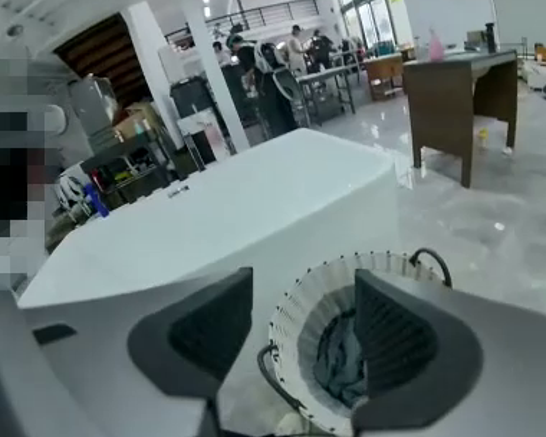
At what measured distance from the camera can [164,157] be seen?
3040 mm

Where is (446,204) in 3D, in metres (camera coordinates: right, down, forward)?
(0.979, -0.032, 1.016)

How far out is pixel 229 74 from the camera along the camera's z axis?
112.63 inches

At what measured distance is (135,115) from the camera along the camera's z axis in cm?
257.4

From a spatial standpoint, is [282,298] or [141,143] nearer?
[282,298]

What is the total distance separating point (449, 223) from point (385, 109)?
8.735 feet

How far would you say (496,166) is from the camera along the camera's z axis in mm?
1014

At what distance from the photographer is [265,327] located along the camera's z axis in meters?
0.617

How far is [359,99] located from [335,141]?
3611mm

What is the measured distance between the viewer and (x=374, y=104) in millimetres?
3212

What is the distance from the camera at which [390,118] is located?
243.6 cm

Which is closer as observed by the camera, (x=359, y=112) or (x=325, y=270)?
(x=325, y=270)

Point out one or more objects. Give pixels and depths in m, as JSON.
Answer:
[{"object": "basket", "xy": [295, 318], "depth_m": 0.583}]

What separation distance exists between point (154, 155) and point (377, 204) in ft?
9.536

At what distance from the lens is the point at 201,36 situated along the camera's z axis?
2319 millimetres

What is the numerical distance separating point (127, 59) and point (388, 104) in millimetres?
4882

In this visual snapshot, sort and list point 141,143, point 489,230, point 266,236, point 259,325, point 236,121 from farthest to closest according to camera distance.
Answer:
1. point 236,121
2. point 141,143
3. point 489,230
4. point 259,325
5. point 266,236

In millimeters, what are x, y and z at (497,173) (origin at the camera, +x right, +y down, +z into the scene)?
(1479, -211, 972)
